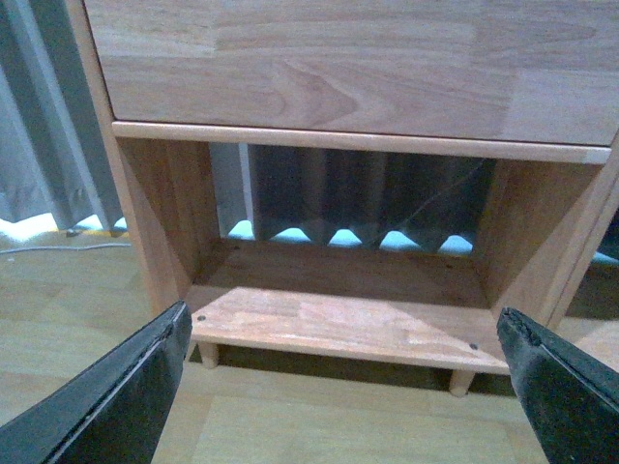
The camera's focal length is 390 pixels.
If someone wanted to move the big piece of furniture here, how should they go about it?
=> Lift it with a helper from both sides rather than dragging it, so its short legs and the floor don't get damaged.
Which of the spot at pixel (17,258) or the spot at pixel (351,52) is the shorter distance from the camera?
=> spot at pixel (351,52)
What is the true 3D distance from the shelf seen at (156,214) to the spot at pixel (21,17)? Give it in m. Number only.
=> 0.583
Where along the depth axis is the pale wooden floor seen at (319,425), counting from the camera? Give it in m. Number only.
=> 0.655
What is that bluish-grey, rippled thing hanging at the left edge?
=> It looks like a curtain hanging in folds.
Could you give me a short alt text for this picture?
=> A wooden unit with an open compartment stands in front of a curtain, with two dark gripper fingers in the foreground.
